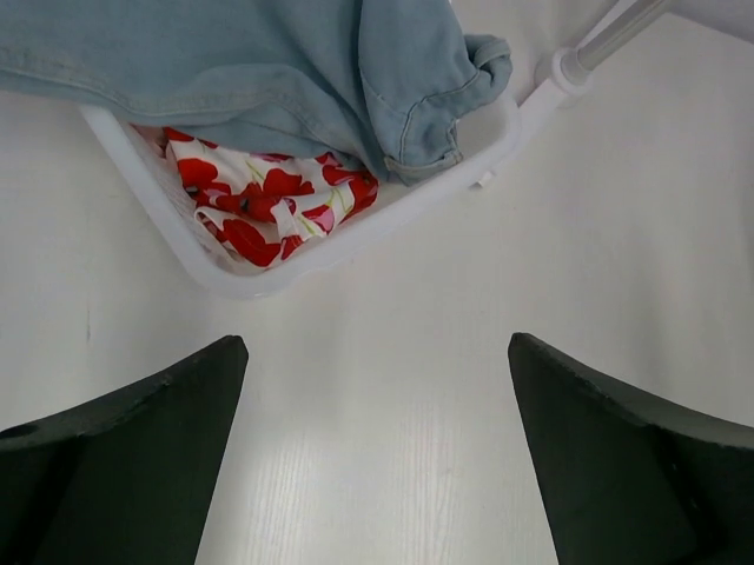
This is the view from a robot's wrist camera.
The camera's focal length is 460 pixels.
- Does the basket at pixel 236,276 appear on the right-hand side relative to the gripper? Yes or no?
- No.
